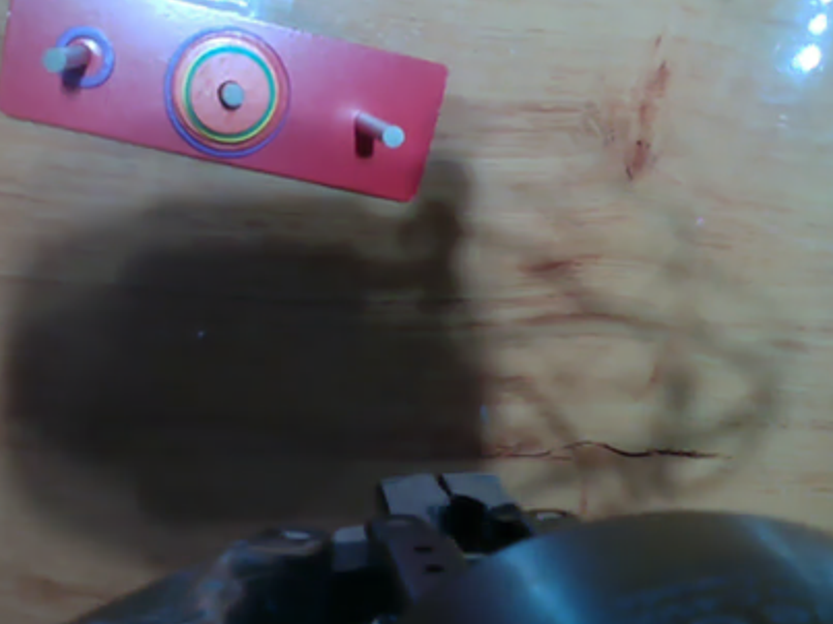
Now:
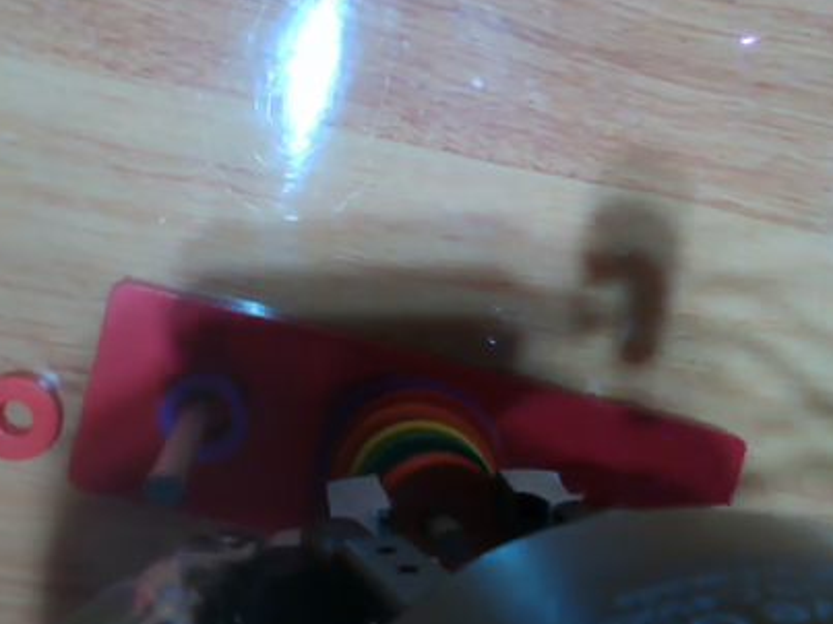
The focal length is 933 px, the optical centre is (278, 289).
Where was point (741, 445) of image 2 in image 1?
[444, 70]
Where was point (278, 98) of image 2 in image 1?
out of view
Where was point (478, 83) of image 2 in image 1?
out of view
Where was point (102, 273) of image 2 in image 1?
out of view
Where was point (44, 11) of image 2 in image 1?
out of view
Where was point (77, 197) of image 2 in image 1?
out of view
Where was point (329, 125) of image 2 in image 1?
out of view
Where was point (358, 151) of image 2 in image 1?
out of view
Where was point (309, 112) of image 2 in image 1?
out of view
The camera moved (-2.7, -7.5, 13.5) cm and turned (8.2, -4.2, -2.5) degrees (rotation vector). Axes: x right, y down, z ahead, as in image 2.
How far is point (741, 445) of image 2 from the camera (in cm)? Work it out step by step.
In image 1: (444, 70)
Lens distortion: small
Without the rotation = (444, 70) rotated by (-8.2, 4.2, 2.5) degrees = (518, 214)
Disparity in y = 214 - 445 = -231 px
Pixels from centre = 214 - 289 = -75 px
Depth = (focal length * move down - pixels from centre * move ahead) / disparity = (933 * (-7.5) - (-75) * 13.5) / (-231) = (-6997.5 - (-1012.5)) / (-231) = -5985 / (-231) = 25.9 cm
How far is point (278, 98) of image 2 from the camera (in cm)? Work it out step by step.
In image 1: out of view, so can't triangulate
Depth by eye ~ 25.6 cm
